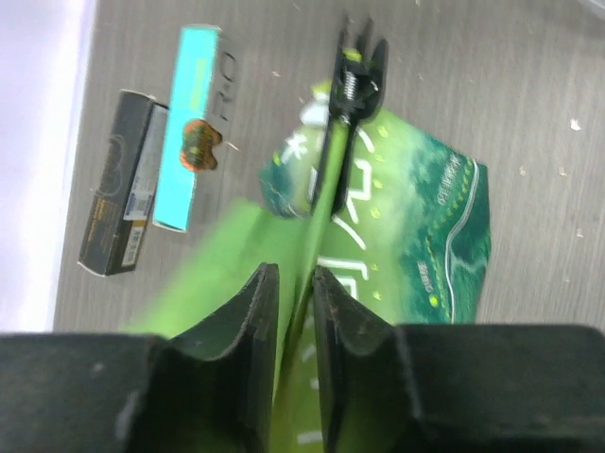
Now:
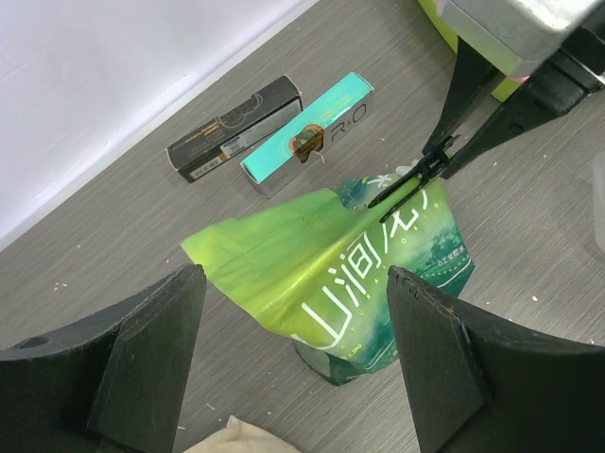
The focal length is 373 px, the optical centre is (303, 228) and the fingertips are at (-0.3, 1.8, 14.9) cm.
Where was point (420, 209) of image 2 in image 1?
[367, 155]
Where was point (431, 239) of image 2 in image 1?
[408, 181]
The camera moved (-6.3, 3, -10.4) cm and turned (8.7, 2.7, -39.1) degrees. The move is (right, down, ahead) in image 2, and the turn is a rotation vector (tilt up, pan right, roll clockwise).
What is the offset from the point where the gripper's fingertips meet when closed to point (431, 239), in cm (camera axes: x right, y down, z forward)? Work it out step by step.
In image 1: (408, 181)
Lens distortion: small
Corrected for the turn = (408, 181) rotated by (-8.7, -2.7, 39.1) degrees = (379, 304)
Disparity in y = 304 − 239 = 65 px
Pixels from centre = 304 − 228 = 76 px
Depth = (focal length × move down − pixels from centre × move ahead) / disparity = (373 × 3 − 76 × (-10.4)) / 65 = (1119 − (-790.4)) / 65 = 1909.4 / 65 = 29.4 cm
Right of the camera = (x − centre x) × depth / focal length = (431 − 303) × 29.4 / 373 = 10.1 cm
Down from the camera = (y − centre y) × depth / focal length = (239 − 228) × 29.4 / 373 = 0.9 cm
From the fingertips = (right, down, depth) − fingertips = (10.1, 0.9, 29.4) − (-0.3, 1.8, 14.9) = (10.4, -0.9, 14.5) cm
If I closed now, would that point be between the fingertips? no
